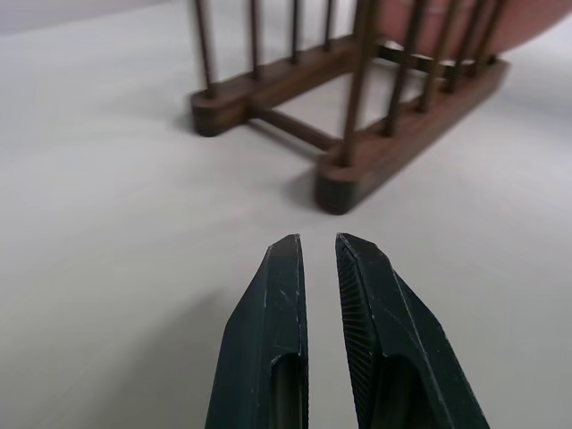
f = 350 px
1. The spot at (471, 40) vs the spot at (365, 392): is the first one farther from the camera? Reply YES or NO.
YES.
2. Distance of the spot at (347, 122) from the lens? I need it in centimeters.
15.4
3. In the actual world, the spot at (264, 147) is how far from the spot at (471, 40)? I need it in centimeters.
13.7
4. Range to the spot at (264, 147)? I need it in centimeters.
20.9
5. Check whether the distance from the camera to the spot at (281, 330) exceeds 11cm. Reply YES or NO.
NO.
6. camera distance: the spot at (239, 341) less than the spot at (292, 95)? Reply YES or NO.
YES.
7. Calculate the distance from the spot at (281, 330) to the spot at (292, 95). I need it in centimeters.
21.6
